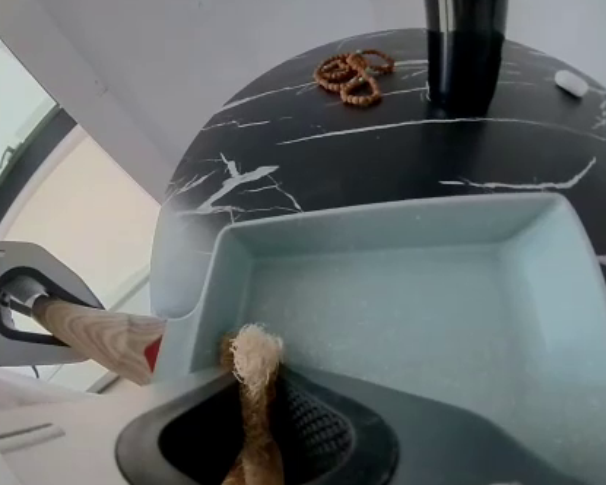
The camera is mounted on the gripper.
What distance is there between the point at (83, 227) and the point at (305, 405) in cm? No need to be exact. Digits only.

111

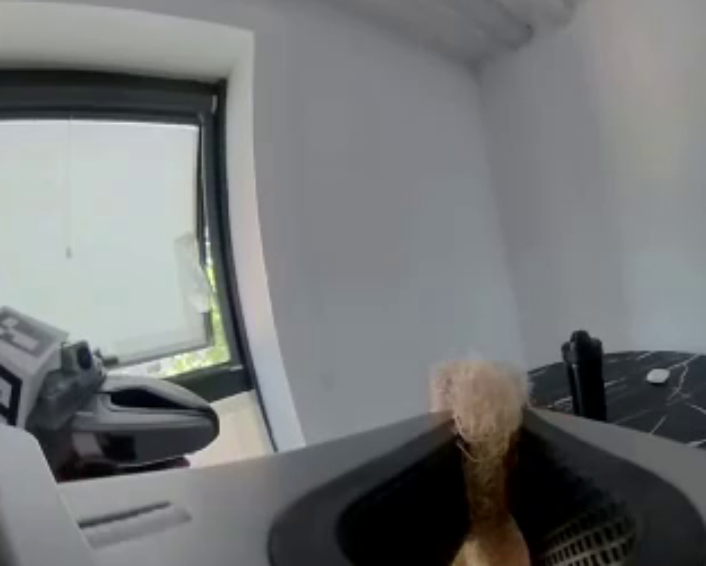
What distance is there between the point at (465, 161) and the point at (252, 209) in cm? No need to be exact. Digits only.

90

